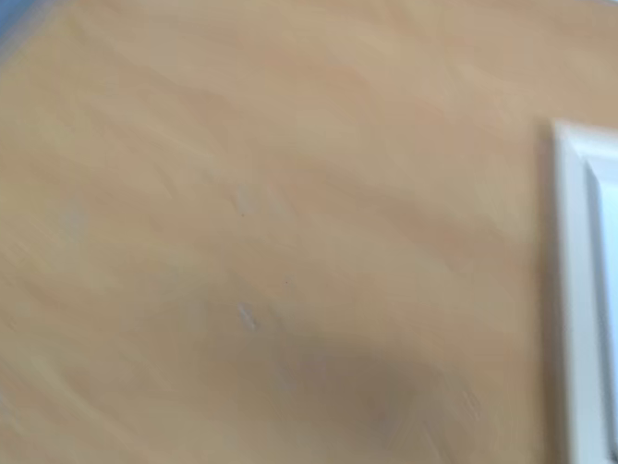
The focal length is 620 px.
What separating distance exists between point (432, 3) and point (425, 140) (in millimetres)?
110

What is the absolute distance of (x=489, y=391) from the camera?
0.911 ft

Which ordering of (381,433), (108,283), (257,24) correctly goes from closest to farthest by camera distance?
1. (381,433)
2. (108,283)
3. (257,24)

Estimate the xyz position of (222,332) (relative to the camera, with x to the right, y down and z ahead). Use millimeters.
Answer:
(-39, 44, 287)

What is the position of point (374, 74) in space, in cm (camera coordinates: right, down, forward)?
(4.0, -8.7, 37.4)

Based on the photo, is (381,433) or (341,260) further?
(341,260)

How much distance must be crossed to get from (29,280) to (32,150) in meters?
0.07

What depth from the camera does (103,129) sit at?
34.3 centimetres

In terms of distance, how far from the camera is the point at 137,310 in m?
0.29

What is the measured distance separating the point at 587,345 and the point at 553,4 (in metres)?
0.23

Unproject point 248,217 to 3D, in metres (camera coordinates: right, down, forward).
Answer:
(-0.030, -0.006, 0.319)

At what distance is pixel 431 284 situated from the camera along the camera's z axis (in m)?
0.30

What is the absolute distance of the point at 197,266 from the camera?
0.997 feet

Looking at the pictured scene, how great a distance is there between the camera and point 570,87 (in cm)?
37.6

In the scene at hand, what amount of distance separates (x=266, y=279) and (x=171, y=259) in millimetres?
47

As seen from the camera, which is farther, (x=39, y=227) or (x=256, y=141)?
(x=256, y=141)

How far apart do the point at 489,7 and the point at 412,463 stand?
284 millimetres

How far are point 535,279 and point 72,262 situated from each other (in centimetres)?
22.7

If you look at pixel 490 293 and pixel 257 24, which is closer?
pixel 490 293

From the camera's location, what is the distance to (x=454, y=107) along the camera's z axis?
1.192 feet

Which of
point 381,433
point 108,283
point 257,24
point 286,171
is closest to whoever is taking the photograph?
point 381,433

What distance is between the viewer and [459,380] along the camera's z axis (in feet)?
0.92

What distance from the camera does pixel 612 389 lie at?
0.911ft
